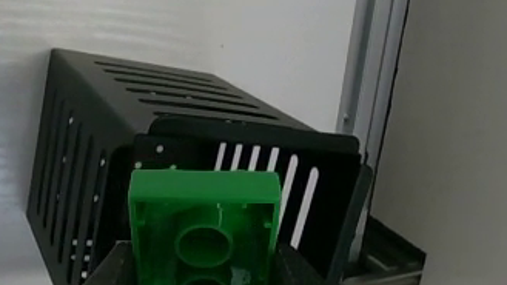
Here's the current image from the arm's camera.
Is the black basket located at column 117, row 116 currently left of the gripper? Yes
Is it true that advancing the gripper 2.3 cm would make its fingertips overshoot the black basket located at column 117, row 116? No
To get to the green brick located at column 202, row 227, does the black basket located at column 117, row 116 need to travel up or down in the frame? Down
